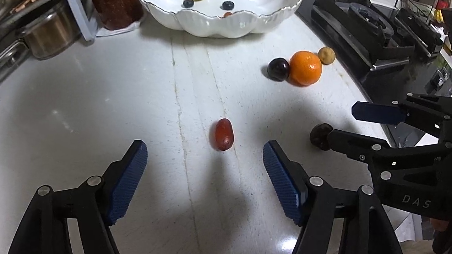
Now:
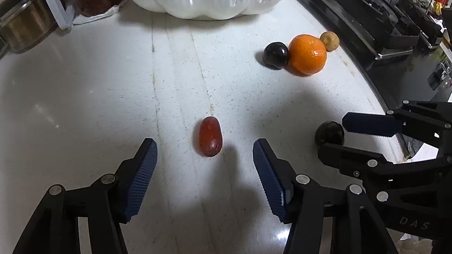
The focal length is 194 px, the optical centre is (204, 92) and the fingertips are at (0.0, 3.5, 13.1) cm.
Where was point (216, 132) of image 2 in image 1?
[228, 130]
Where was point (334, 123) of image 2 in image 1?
[326, 124]
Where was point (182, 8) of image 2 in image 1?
[199, 28]
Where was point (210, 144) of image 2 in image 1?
[224, 139]
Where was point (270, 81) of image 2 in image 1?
[273, 91]
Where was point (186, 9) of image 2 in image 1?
[202, 29]
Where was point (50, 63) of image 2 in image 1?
[70, 71]
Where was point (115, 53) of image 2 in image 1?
[139, 64]
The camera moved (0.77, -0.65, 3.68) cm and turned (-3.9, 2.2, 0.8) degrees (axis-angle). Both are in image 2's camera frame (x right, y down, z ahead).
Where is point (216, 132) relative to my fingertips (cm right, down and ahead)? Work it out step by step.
Same point in image 1: (228, 130)
Lens distortion: small
With the camera's turn undone = (228, 130) rotated by (3.9, -2.2, -0.8) degrees = (221, 116)
Disparity in y = 116 - 132 = -16 px
Pixels from centre = 116 - 92 = 24 px
Depth = (focal length * move down - pixels from centre * move ahead) / disparity = (194 * (-0.65) - 24 * 3.68) / (-16) = (-126.1 - 88.32) / (-16) = -214.42 / (-16) = 13.4 cm
Right of the camera = (x - centre x) * depth / focal length = (216 - 204) * 13.4 / 194 = 0.8 cm
Down from the camera = (y - centre y) * depth / focal length = (132 - 92) * 13.4 / 194 = 2.8 cm
Offset = (right, down, depth) - fingertips = (0.8, 2.8, 13.4) - (0.0, 3.5, 13.1) = (0.8, -0.7, 0.3) cm
Between the fingers? maybe
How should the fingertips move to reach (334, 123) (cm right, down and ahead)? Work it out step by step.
Same point in image 1: (326, 124)
Lens distortion: significant, but it mostly cancels in the depth
With the camera's turn undone = (326, 124) rotated by (3.9, -2.2, -0.8) degrees = (315, 108)
Disparity in x = 315 - 334 = -19 px
Pixels from centre = 315 - 204 = 111 px
Depth = (focal length * move right - pixels from centre * move ahead) / disparity = (194 * 0.77 - 111 * 3.68) / (-19) = (149.38 - 408.48) / (-19) = -259.1 / (-19) = 13.6 cm
Right of the camera: about 11.0 cm
Down from the camera: about 2.6 cm
Offset = (right, down, depth) - fingertips = (11.0, 2.6, 13.6) - (0.0, 3.5, 13.1) = (11.0, -0.9, 0.5) cm
Between the fingers? no
